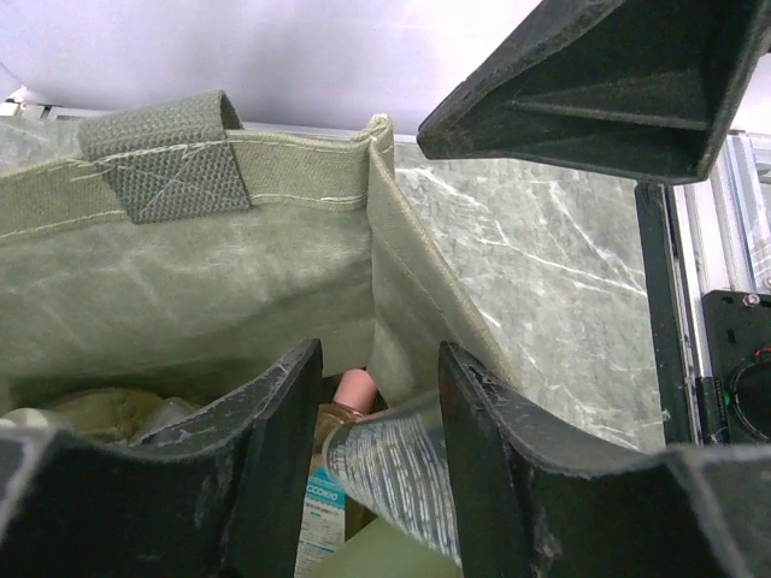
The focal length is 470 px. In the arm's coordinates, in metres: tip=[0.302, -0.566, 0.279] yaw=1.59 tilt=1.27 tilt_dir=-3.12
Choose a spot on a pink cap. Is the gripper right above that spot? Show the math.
Pink cap: at (357, 390)
Where the gripper would land: (387, 439)
Offset right in the image ≈ -0.023 m
Offset up in the image ≈ 0.030 m
Image right, in the arm's axes = (cos(yaw), sin(yaw)) = (cos(1.59), sin(1.59)) = (-0.019, 1.000)
Image up, in the arm's axes = (-sin(yaw), cos(yaw)) = (-1.000, -0.019)
Move = offset right · image right + offset up · image up = -0.023 · (-0.019, 1.000) + 0.030 · (-1.000, -0.019) = (-0.030, -0.024) m
New position = tip + move = (0.302, -0.566) + (-0.030, -0.024) = (0.272, -0.590) m
Distance to move = √((-0.030)² + (-0.024)²) = 0.038 m
Lined up (within 0.02 m)? 0.038 ≥ 0.02, so no
